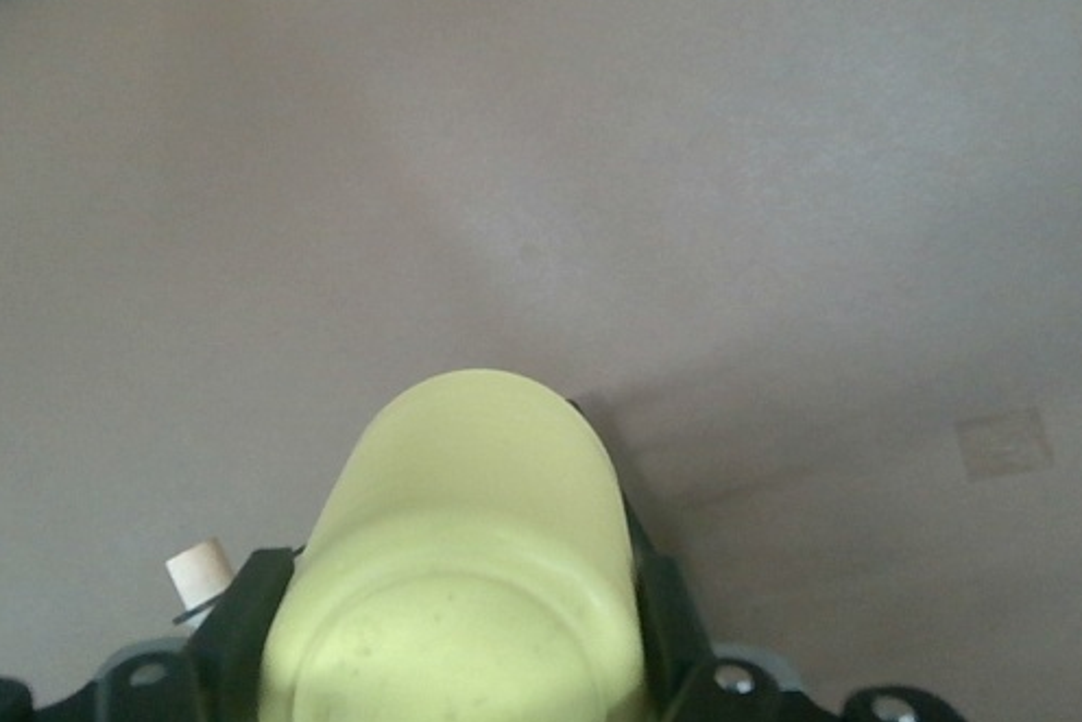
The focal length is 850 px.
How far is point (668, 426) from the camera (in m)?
0.352
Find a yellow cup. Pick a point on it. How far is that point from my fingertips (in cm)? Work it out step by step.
Where the fingertips would meet: at (471, 592), depth ≈ 16.4 cm
Yellow cup: at (457, 642), depth ≈ 12.5 cm
Forward = object depth − fingertip depth = 12.5 − 16.4 = -3.9 cm
Right of the fingertips ≈ 0.0 cm
Down from the fingertips ≈ -0.6 cm
Distance = √(forward² + right² + down²) = √((-3.9)² + 0.0² + (-0.6)²) = 3.9 cm
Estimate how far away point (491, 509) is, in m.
0.136
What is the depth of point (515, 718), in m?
0.125
